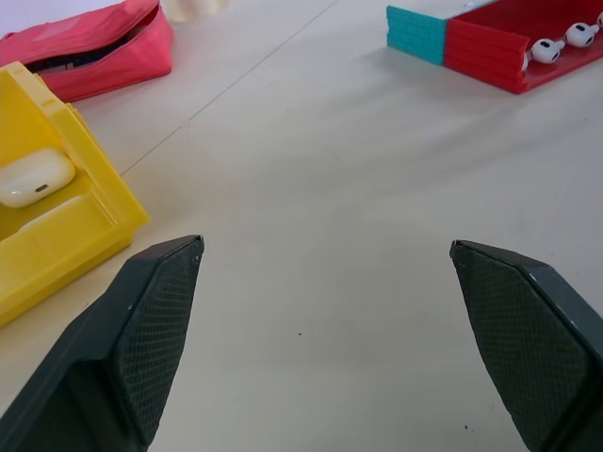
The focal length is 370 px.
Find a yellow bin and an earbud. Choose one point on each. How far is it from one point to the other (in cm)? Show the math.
Yellow bin: pixel (55, 237), depth: about 19.0 cm
Earbud: pixel (545, 49), depth: about 26.1 cm
Offset in the image plane: about 32.9 cm
Depth offset = 26.1 - 19.0 = 7.1 cm
Distance = sqrt(offset in the image plane^2 + depth offset^2) = sqrt(32.9^2 + 7.1^2) = 33.7 cm
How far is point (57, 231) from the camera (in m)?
0.191
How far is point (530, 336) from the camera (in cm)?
6.8
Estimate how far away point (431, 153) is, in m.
0.236
